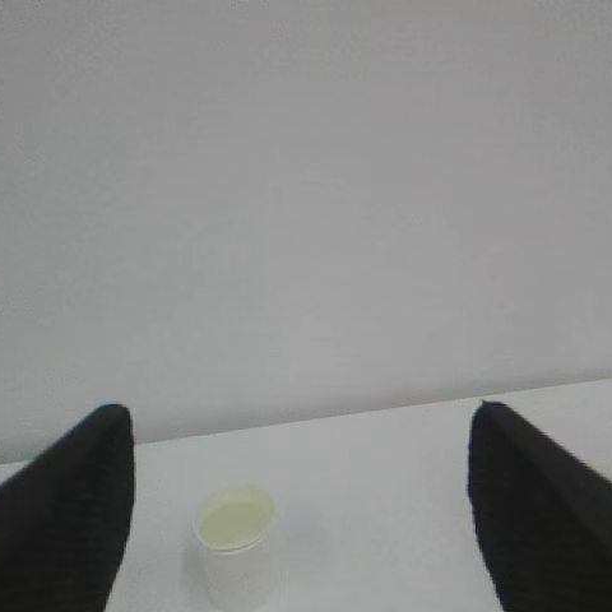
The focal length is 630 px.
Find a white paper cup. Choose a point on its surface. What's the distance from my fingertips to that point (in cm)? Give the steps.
Where the fingertips would meet: pixel (301, 450), depth ≈ 12.0 cm
White paper cup: pixel (233, 523), depth ≈ 49.5 cm
Ahead = object depth − fingertip depth = 49.5 − 12.0 = 37.5 cm
Right of the fingertips ≈ -4.6 cm
Down from the fingertips ≈ 15.5 cm
Straight-line distance = √(ahead² + right² + down²) = √(37.5² + (-4.6)² + 15.5²) = 40.8 cm
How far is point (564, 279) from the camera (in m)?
0.735
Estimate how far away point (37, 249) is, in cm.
62.8
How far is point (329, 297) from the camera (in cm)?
70.0
